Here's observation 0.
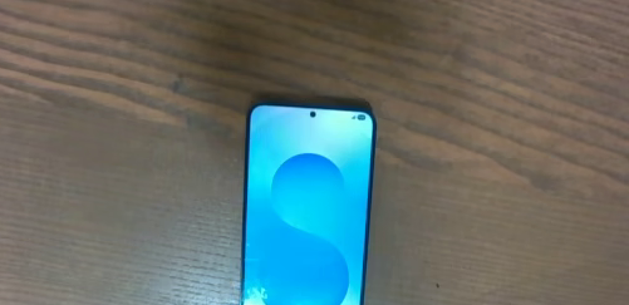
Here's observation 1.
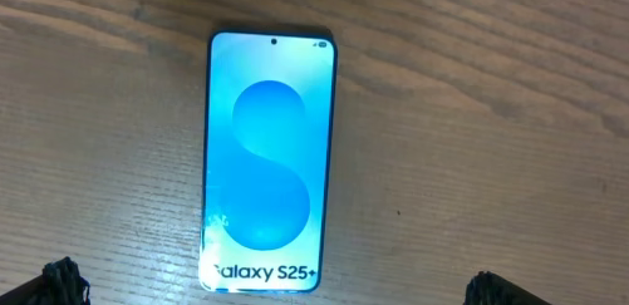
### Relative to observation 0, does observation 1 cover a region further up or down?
down

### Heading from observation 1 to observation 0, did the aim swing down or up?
up

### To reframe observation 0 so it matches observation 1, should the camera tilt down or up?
down

